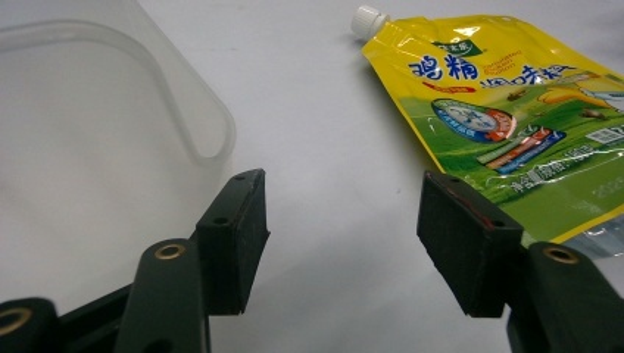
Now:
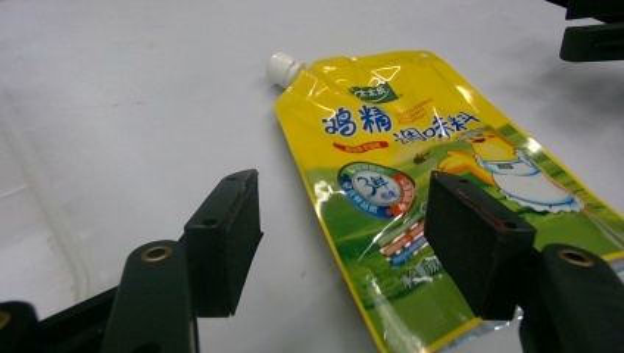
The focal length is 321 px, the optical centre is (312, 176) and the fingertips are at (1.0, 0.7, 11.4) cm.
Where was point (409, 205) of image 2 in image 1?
[509, 132]
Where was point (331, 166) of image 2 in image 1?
[424, 98]
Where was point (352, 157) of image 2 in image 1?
[442, 95]
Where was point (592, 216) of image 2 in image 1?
out of view
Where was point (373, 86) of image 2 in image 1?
[455, 42]
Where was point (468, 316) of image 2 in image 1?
[604, 209]
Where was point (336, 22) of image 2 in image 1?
out of view
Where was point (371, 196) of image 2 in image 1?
[467, 122]
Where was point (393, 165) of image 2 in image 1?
[484, 104]
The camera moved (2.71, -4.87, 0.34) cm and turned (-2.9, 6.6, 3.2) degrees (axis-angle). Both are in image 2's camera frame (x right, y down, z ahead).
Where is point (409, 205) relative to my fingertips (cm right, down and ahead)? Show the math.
Match in image 1: (509, 132)
Lens distortion: small
Corrected for the turn = (509, 132) rotated by (2.9, -6.6, -3.2) degrees = (460, 109)
Shift in y = 109 − 205 = -96 px
Pixels from centre = 109 − 176 = -67 px
Depth = (focal length × move down − pixels from centre × move ahead) / shift = (321 × (-4.87) − (-67) × 0.34) / (-96) = (-1563.27 − (-22.78)) / (-96) = -1540.49 / (-96) = 16.0 cm
Right of the camera = (x − centre x) × depth / focal length = (409 − 312) × 16.0 / 321 = 4.8 cm
Down from the camera = (y − centre y) × depth / focal length = (205 − 176) × 16.0 / 321 = 1.4 cm
Offset = (right, down, depth) − fingertips = (4.8, 1.4, 16.0) − (1.0, 0.7, 11.4) = (3.8, 0.7, 4.6) cm
Between the fingers? no
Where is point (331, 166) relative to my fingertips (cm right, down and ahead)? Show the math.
Match in image 1: (424, 98)
Lens distortion: small
Corrected for the turn = (424, 98) rotated by (2.9, -6.6, -3.2) degrees = (380, 78)
Shift in y = 78 − 166 = -88 px
Pixels from centre = 78 − 176 = -98 px
Depth = (focal length × move down − pixels from centre × move ahead) / shift = (321 × (-4.87) − (-98) × 0.34) / (-88) = (-1563.27 − (-33.32)) / (-88) = -1529.95 / (-88) = 17.4 cm
Right of the camera = (x − centre x) × depth / focal length = (331 − 312) × 17.4 / 321 = 1.0 cm
Down from the camera = (y − centre y) × depth / focal length = (166 − 176) × 17.4 / 321 = -0.5 cm
Offset = (right, down, depth) − fingertips = (1.0, -0.5, 17.4) − (1.0, 0.7, 11.4) = (0.0, -1.2, 6.0) cm
Between the fingers? no
